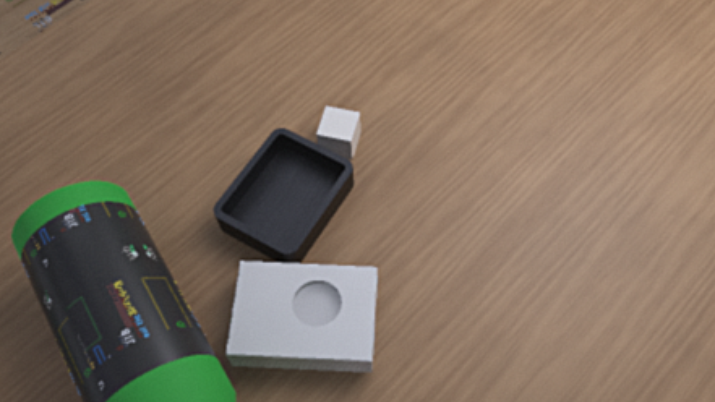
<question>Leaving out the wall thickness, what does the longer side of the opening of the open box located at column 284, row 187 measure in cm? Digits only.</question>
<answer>6.4</answer>
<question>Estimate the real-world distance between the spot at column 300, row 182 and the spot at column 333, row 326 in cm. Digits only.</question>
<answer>10.4</answer>
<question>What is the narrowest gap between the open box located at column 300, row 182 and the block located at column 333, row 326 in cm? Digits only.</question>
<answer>0.6</answer>
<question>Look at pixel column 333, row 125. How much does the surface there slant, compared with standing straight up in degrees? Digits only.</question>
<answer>90</answer>
